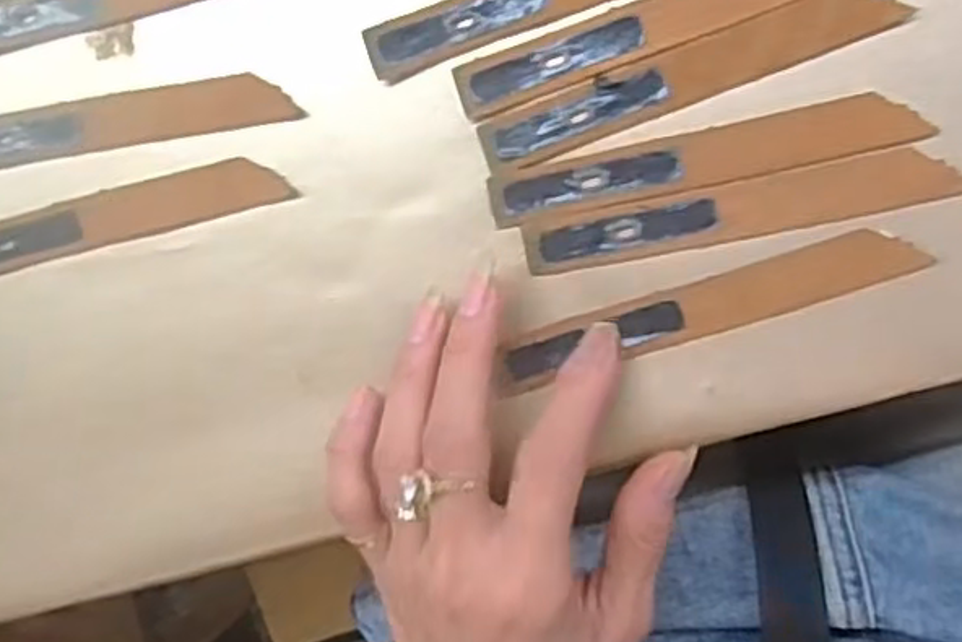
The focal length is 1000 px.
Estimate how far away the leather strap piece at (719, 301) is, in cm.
29.7
